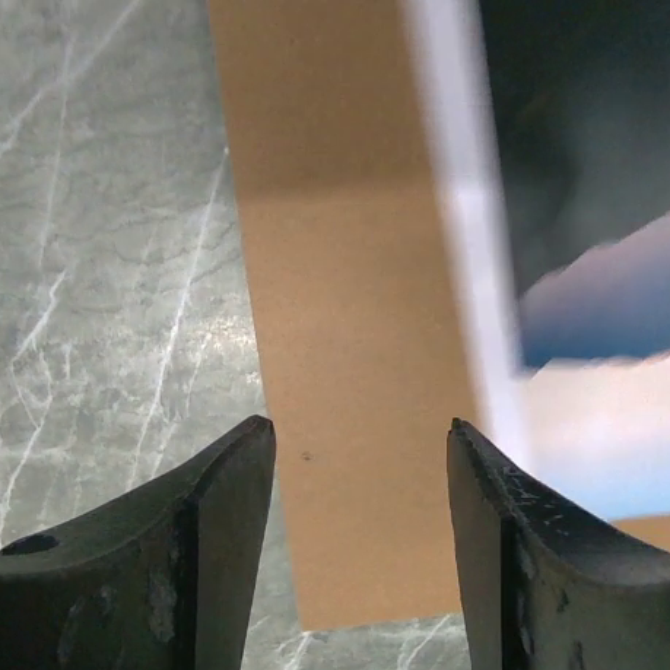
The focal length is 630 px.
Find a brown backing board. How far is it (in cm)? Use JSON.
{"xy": [336, 190], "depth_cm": 22.3}
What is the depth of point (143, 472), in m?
0.266
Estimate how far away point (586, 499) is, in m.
0.295
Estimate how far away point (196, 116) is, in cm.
20.9
